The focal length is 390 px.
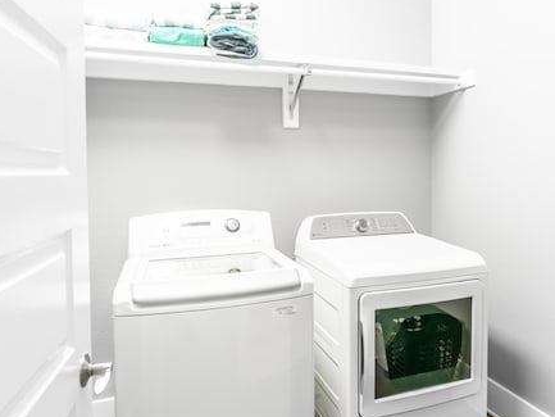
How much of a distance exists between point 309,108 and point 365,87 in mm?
331

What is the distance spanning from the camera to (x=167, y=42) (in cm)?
160

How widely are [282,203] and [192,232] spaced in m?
0.52

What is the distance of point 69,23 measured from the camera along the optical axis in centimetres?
75

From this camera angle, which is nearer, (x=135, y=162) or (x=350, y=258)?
(x=350, y=258)

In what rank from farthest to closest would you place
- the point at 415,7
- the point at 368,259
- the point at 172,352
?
the point at 415,7 > the point at 368,259 > the point at 172,352

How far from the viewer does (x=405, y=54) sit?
2.17 metres

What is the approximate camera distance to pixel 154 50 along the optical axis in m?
1.57

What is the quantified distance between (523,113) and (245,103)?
1313 mm

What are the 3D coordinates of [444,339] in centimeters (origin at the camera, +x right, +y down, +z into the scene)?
(65, 51, 149)

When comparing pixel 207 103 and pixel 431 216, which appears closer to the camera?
pixel 207 103

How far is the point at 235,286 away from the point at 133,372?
377 millimetres

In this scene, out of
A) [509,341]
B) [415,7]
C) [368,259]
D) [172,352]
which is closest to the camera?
[172,352]

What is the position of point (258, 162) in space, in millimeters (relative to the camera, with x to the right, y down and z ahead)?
(-95, -246, 2030)

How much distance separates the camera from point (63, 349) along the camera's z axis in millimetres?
764

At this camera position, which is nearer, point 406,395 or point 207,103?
point 406,395

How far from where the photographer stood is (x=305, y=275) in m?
1.37

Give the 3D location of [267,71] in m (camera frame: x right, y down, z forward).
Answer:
(-0.04, -0.62, 1.70)

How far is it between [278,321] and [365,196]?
3.58 ft

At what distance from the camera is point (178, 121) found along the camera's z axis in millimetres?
1922

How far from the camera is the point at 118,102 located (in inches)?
72.6

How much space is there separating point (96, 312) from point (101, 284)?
0.44ft

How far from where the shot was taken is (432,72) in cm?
185
